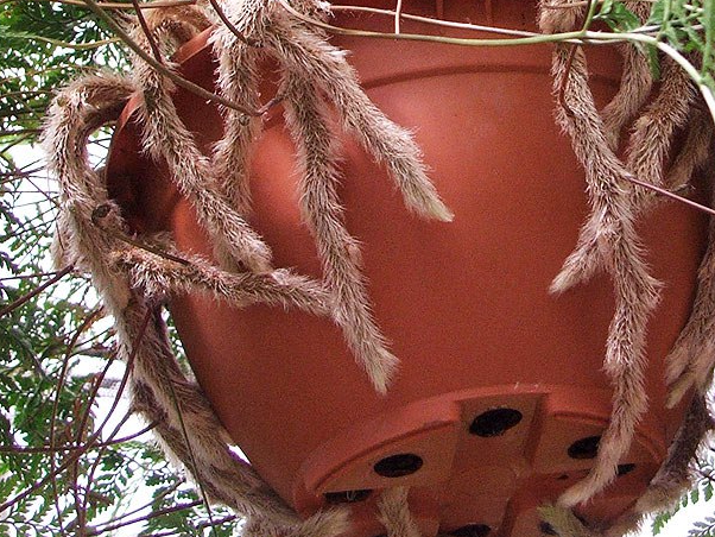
- What's the camera's distance to the pot base in centimetres? Number only.
= 67.8
